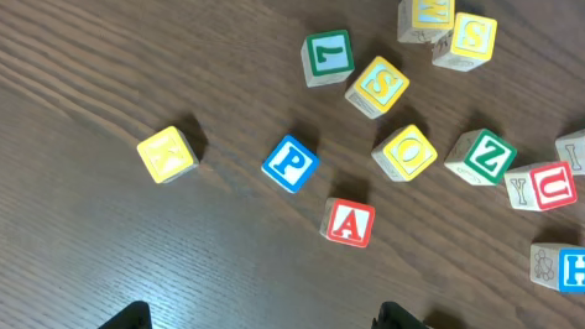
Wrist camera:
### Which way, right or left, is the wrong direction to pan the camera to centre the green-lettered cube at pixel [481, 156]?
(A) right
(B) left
B

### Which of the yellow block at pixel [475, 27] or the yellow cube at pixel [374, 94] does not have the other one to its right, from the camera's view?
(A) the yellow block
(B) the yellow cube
A

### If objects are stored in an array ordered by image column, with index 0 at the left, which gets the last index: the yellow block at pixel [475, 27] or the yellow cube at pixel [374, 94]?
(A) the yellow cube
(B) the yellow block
B

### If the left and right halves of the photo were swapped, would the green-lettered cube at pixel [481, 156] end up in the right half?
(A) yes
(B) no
B

